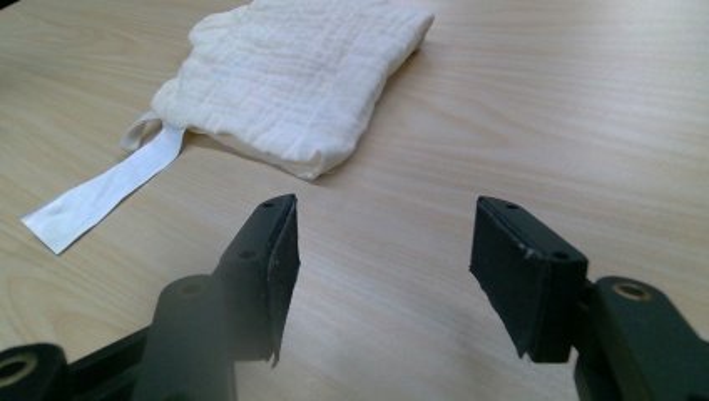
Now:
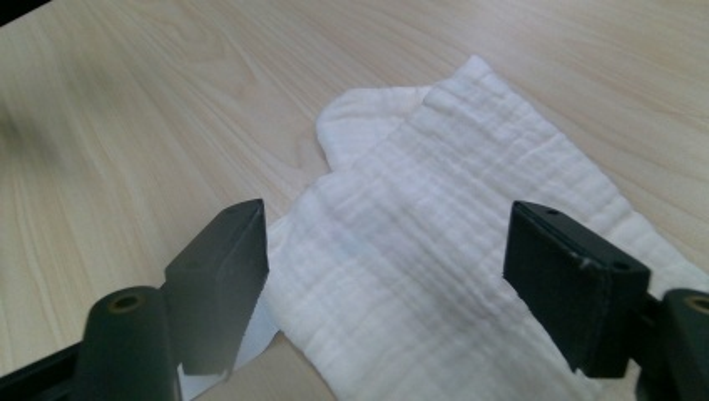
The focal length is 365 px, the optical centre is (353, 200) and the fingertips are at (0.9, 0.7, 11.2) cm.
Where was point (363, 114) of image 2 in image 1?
[222, 25]
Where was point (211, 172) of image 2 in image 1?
[112, 95]
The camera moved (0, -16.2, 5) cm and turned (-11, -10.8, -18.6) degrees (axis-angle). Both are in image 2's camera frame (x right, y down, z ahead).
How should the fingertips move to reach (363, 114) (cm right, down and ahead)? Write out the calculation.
Same point in image 1: (222, 25)
Lens distortion: small
With the camera's turn undone = (222, 25) rotated by (11, 10.8, 18.6) degrees = (362, -88)
Parallax in y = -88 - 114 = -202 px
Pixels from centre = -88 - 200 = -288 px
Depth = (focal length * move down - pixels from centre * move ahead) / parallax = (365 * (-16.2) - (-288) * 5) / (-202) = (-5913 - (-1440)) / (-202) = -4473 / (-202) = 22.1 cm
Right of the camera = (x - centre x) * depth / focal length = (363 - 353) * 22.1 / 365 = 0.6 cm
Down from the camera = (y - centre y) * depth / focal length = (114 - 200) * 22.1 / 365 = -5.2 cm
Offset = (right, down, depth) - fingertips = (0.6, -5.2, 22.1) - (0.9, 0.7, 11.2) = (-0.3, -5.9, 10.9) cm
If I closed now, would that point be between the fingertips? no
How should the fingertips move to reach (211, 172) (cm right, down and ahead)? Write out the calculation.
Same point in image 1: (112, 95)
Lens distortion: small
With the camera's turn undone = (112, 95) rotated by (11, 10.8, 18.6) degrees = (238, -34)
Parallax in y = -34 - 172 = -206 px
Pixels from centre = -34 - 200 = -234 px
Depth = (focal length * move down - pixels from centre * move ahead) / parallax = (365 * (-16.2) - (-234) * 5) / (-206) = (-5913 - (-1170)) / (-206) = -4743 / (-206) = 23.0 cm
Right of the camera = (x - centre x) * depth / focal length = (211 - 353) * 23.0 / 365 = -8.9 cm
Down from the camera = (y - centre y) * depth / focal length = (172 - 200) * 23.0 / 365 = -1.8 cm
Offset = (right, down, depth) - fingertips = (-8.9, -1.8, 23.0) - (0.9, 0.7, 11.2) = (-9.8, -2.5, 11.8) cm
If I closed now, would that point be between the fingertips? no
